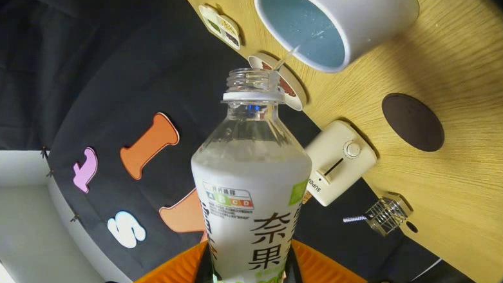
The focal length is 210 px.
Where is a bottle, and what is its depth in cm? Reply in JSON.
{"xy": [251, 199], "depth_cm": 8.1}
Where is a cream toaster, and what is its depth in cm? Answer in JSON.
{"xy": [339, 160], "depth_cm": 33.6}
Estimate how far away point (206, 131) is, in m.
0.655
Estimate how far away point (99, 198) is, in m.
0.781
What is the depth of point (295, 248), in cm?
12.5
